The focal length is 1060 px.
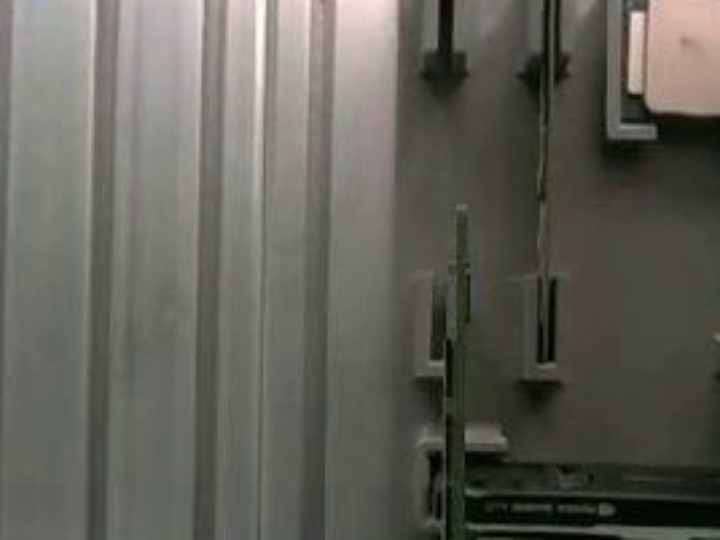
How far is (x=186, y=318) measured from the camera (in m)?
0.389

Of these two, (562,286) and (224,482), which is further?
(224,482)

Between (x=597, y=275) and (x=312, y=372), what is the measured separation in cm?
10.8

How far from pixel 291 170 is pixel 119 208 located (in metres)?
0.064

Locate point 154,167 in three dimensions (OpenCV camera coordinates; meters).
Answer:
(-0.075, -0.037, 0.396)

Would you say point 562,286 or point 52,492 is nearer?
point 562,286

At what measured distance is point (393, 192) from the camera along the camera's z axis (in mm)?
387

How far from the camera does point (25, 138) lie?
39.9 centimetres

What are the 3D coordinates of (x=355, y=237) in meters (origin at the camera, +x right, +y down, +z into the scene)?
(-0.001, -0.011, 0.387)

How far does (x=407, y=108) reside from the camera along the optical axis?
0.388 metres

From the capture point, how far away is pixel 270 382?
38.4 cm

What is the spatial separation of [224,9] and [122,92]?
4.9cm

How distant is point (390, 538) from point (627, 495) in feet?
0.349

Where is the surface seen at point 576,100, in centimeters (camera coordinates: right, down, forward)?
(7.8, -6.0, 38.3)

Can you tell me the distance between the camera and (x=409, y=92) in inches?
15.31

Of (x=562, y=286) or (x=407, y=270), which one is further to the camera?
(x=407, y=270)

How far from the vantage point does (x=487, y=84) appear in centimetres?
38.5

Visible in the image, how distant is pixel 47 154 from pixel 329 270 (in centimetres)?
11.2

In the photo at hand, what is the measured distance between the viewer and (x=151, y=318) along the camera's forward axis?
0.389 metres

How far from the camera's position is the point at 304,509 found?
37.7 cm

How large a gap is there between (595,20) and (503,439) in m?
0.155
